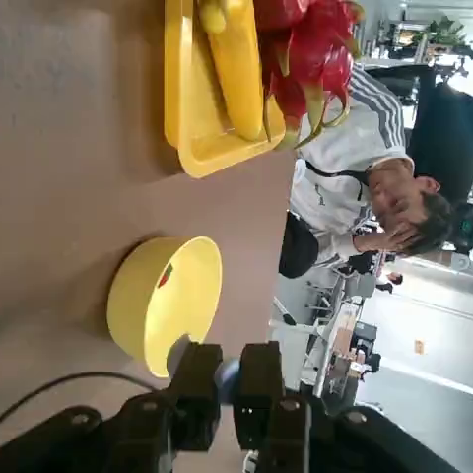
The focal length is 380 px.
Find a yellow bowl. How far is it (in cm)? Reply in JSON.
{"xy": [166, 290], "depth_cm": 35.6}
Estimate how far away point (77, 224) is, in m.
0.248
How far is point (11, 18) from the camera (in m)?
0.179
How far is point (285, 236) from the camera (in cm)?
77.5
